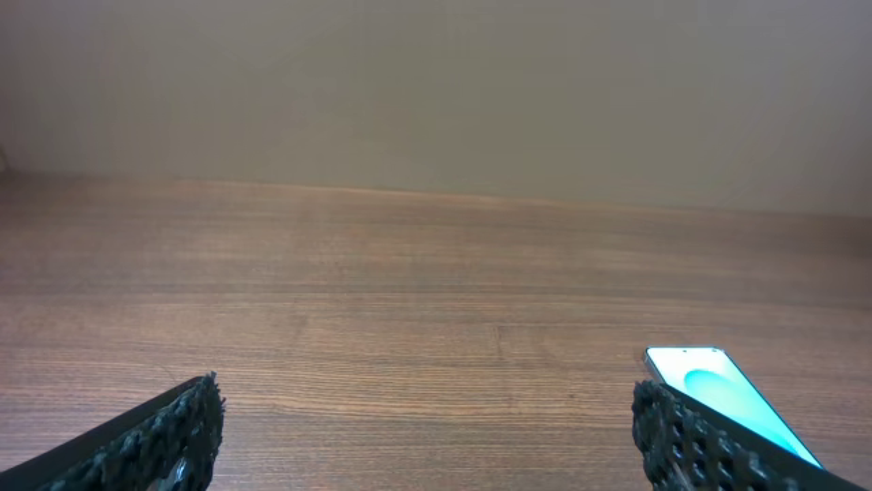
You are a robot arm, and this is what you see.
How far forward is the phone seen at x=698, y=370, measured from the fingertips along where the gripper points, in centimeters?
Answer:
19.8 centimeters
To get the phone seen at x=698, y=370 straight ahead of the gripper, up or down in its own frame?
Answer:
Down
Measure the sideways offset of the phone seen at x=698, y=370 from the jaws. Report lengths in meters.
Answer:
Right: 0.207 meters
